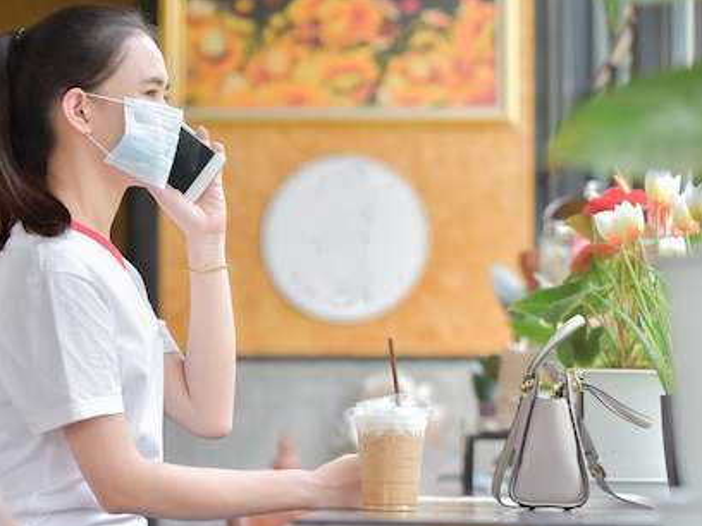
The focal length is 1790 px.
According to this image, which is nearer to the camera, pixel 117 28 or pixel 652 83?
pixel 652 83

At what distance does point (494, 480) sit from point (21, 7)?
8.21 m

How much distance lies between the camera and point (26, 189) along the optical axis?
80.9 inches

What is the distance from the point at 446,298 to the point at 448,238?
22 cm

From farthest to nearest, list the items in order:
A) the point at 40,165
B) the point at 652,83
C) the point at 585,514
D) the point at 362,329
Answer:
the point at 362,329 → the point at 40,165 → the point at 585,514 → the point at 652,83

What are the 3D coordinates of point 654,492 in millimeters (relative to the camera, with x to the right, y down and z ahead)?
(327, 247, 1928)

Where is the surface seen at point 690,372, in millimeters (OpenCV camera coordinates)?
(195, 63, 1025)

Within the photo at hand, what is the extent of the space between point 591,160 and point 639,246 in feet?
3.83

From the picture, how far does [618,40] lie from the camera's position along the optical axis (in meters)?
5.18

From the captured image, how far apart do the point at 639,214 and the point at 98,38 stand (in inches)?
27.3

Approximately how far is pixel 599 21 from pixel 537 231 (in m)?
0.83

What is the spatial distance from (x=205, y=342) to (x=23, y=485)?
47cm

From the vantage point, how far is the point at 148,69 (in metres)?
2.23

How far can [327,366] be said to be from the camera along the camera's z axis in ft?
21.5

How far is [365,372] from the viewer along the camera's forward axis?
258 inches

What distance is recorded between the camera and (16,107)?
7.19 feet

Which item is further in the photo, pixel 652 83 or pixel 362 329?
pixel 362 329

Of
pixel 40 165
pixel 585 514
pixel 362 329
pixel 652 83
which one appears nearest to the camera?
pixel 652 83

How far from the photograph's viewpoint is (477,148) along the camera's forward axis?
6.55 metres

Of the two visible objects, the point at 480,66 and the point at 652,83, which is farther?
the point at 480,66

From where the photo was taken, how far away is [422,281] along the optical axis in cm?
654

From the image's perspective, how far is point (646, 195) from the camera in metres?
2.12

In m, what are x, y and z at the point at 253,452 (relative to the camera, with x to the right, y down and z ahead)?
(-0.35, 0.69, 6.53)
